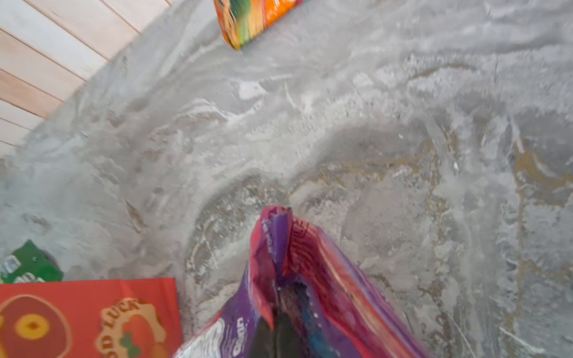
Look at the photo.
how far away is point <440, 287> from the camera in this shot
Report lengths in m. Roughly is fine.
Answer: 0.17 meters
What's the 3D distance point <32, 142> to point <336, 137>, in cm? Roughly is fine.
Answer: 61 centimeters
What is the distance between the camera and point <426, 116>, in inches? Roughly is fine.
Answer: 8 inches
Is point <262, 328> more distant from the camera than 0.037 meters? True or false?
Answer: true
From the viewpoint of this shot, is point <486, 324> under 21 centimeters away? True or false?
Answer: true
